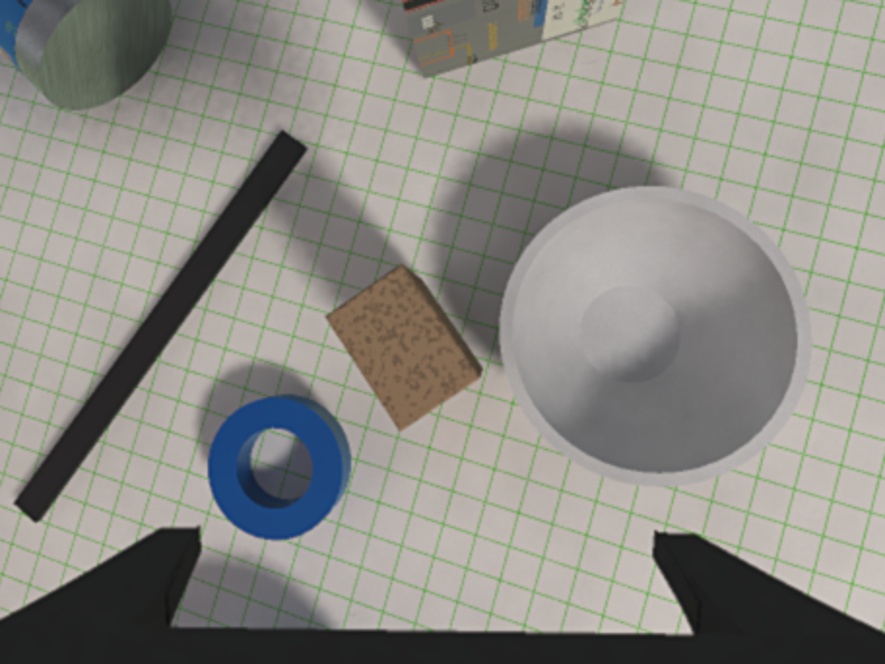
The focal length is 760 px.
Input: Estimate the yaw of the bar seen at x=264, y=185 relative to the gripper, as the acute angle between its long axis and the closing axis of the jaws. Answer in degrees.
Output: 54°
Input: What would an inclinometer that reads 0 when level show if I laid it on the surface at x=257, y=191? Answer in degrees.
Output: 1°
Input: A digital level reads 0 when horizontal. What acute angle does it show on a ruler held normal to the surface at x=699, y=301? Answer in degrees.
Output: 45°
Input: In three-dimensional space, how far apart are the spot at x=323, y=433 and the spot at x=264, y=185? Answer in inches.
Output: 4 inches
